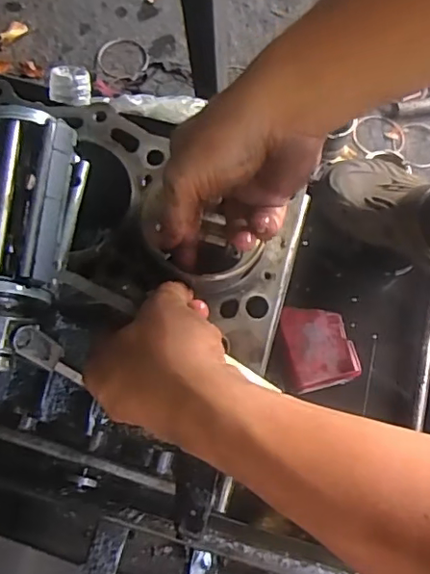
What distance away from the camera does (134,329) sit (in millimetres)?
306

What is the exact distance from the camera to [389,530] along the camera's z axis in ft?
0.675

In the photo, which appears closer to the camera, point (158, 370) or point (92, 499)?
point (158, 370)

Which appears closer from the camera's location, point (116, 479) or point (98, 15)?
point (116, 479)

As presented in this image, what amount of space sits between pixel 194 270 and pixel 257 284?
0.046 metres

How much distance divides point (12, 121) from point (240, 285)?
188 mm

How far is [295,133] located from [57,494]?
1.808ft

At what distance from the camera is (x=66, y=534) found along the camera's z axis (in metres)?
0.802

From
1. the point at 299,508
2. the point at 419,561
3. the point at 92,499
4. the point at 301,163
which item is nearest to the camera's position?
the point at 419,561

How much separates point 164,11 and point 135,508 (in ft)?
3.101

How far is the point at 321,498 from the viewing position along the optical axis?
0.220 meters

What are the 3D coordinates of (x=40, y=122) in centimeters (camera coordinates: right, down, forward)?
(-11.4, -10.7, 35.8)

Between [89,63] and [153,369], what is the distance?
974 millimetres

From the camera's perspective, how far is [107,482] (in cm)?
68.3

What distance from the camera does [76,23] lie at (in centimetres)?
109.2

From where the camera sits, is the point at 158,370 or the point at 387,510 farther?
the point at 158,370

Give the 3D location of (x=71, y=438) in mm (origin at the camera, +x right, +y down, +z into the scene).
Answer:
(-174, 183, 675)

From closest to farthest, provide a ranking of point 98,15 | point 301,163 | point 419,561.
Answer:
point 419,561
point 301,163
point 98,15

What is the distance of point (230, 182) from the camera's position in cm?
31.2

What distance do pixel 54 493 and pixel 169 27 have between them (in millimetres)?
899

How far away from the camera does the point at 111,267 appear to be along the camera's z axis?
39.8 centimetres

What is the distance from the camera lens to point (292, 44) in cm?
27.6

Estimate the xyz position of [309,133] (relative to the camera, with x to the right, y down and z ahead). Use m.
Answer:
(0.052, -0.085, 0.308)
